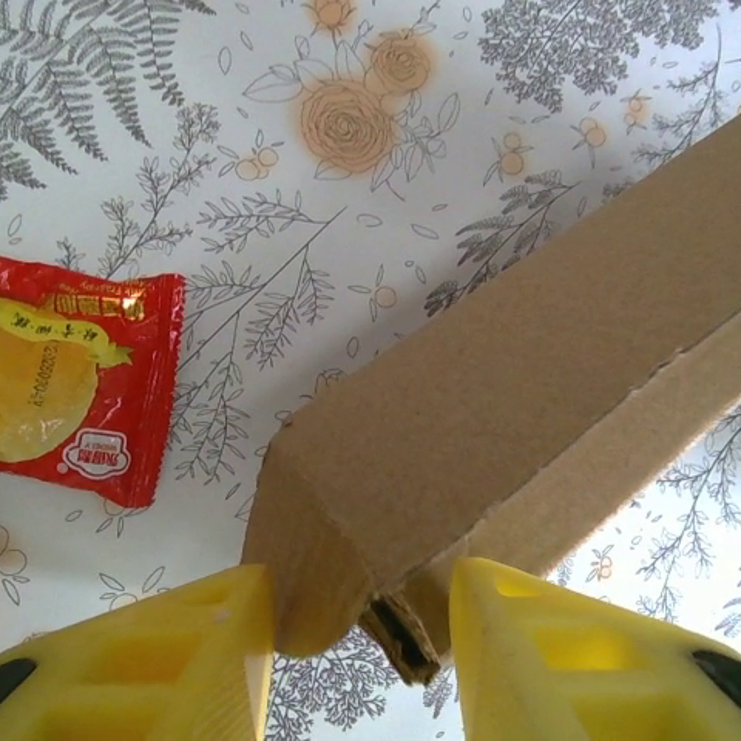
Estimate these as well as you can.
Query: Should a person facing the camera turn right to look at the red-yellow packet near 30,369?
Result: yes
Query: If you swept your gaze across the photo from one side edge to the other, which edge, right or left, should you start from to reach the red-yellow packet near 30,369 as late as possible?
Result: right
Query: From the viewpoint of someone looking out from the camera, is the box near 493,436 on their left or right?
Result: right
